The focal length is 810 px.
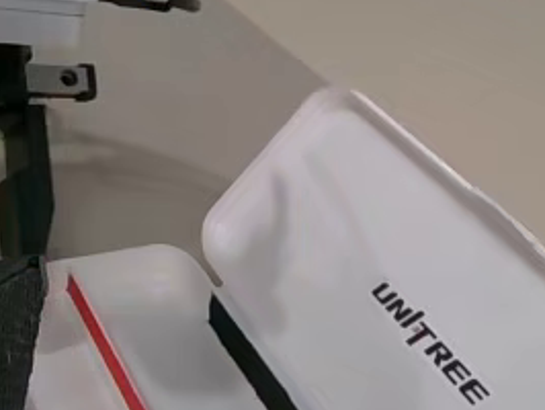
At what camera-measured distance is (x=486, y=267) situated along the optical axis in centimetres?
26.5

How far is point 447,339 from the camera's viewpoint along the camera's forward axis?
0.870 feet

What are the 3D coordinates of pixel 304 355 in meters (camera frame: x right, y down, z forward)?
(0.011, 0.054, 0.291)

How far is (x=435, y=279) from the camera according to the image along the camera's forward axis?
27.5 cm

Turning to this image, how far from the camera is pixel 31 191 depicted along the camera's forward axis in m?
0.28

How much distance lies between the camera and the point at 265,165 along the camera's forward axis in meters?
0.33

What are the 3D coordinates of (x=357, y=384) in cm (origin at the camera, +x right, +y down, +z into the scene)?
(2.9, 6.1, 27.5)

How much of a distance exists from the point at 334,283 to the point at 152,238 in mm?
106

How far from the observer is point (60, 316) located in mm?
301

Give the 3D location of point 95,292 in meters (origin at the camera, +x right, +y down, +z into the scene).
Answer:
(-0.069, 0.034, 0.313)

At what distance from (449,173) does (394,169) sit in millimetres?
23

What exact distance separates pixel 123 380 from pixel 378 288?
0.313 ft

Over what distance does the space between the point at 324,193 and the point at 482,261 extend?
0.07 m

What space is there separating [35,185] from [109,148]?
0.457 feet

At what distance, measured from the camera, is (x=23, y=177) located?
278 millimetres

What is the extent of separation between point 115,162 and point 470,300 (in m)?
0.21

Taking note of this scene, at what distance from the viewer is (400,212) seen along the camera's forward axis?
0.954 feet

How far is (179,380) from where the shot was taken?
0.951ft
